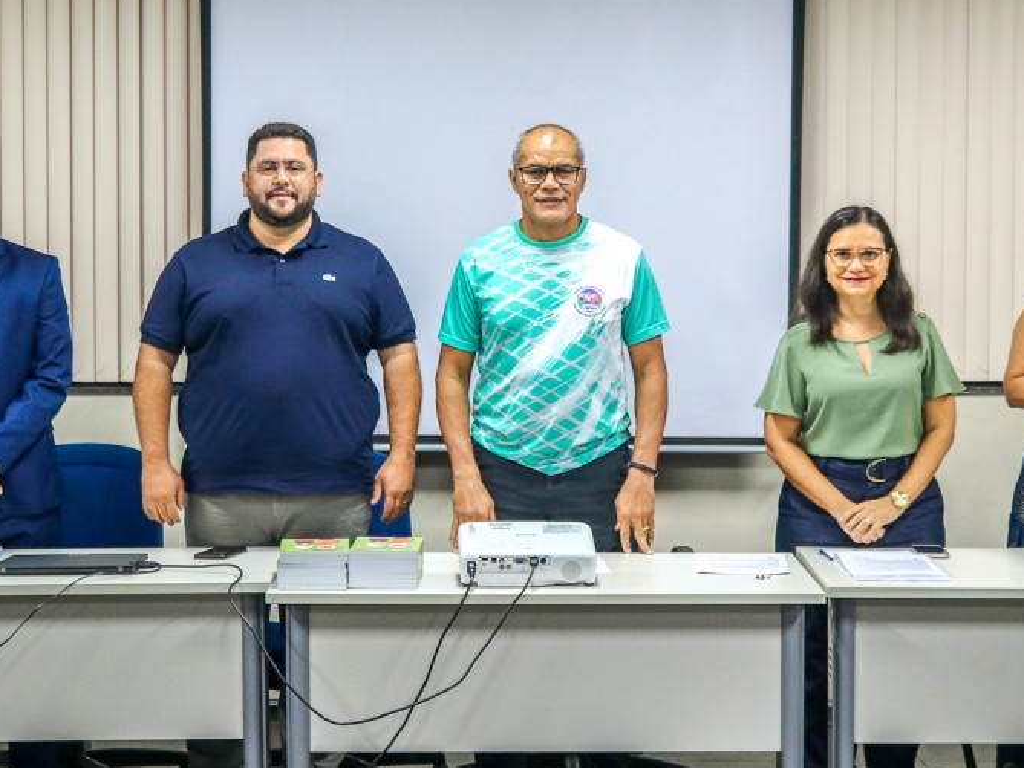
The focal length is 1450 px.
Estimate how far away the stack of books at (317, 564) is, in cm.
315.8
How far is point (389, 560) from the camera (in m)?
3.148
